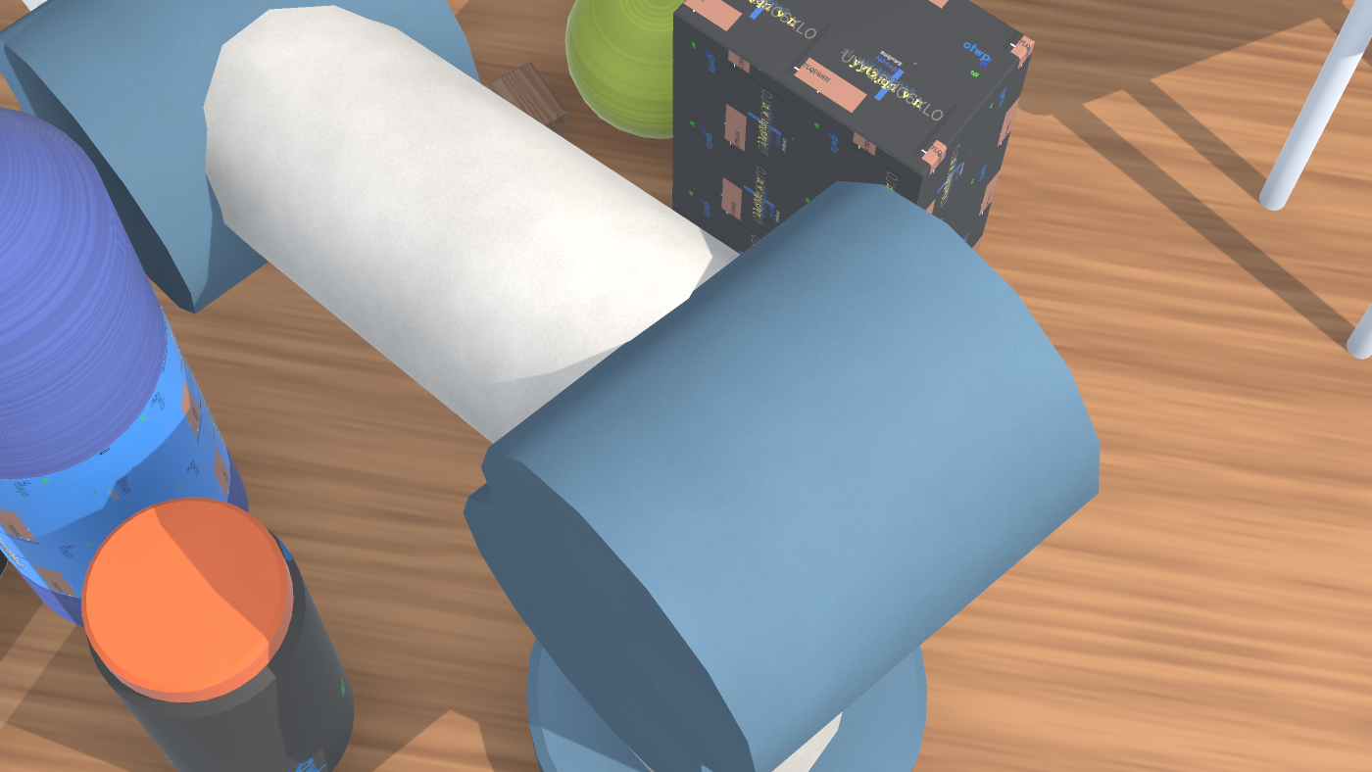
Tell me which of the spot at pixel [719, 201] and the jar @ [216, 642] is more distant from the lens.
The spot at pixel [719, 201].
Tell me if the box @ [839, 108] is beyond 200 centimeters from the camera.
No.
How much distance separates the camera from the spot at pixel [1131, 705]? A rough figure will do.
83 centimeters.
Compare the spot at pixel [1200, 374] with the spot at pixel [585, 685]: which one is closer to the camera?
The spot at pixel [585, 685].
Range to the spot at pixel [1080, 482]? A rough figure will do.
57 centimeters.
